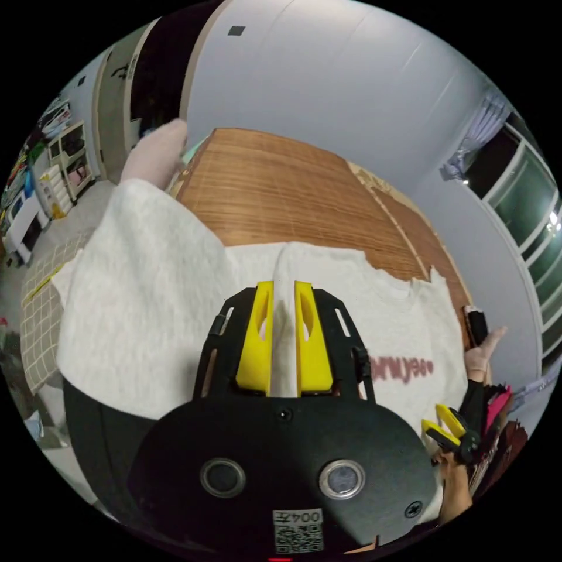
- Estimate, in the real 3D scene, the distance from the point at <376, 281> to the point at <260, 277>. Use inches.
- 11.6in
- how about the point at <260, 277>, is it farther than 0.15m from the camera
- Yes
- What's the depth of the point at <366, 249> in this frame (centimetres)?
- 43.9cm
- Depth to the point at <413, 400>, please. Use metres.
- 0.257m
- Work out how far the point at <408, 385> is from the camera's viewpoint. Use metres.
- 0.272m
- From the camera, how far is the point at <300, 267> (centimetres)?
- 30.9cm
